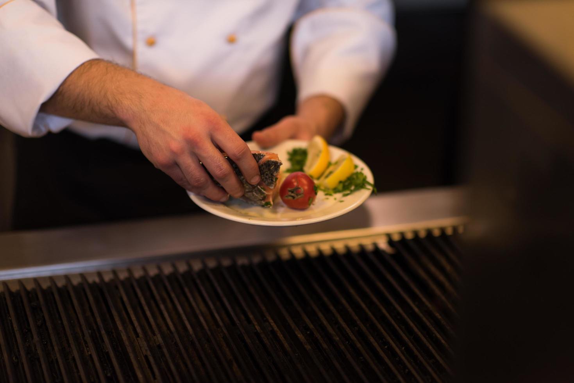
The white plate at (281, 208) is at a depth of 108 cm.
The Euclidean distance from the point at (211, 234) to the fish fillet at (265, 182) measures 15 cm.
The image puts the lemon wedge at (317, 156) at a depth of 115 cm.
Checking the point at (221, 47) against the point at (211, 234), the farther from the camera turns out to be the point at (221, 47).
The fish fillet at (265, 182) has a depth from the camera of 103 cm.
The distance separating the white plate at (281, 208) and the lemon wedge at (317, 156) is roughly 11 cm.
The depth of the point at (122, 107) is 102 cm.
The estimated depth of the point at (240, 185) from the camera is 103 cm.
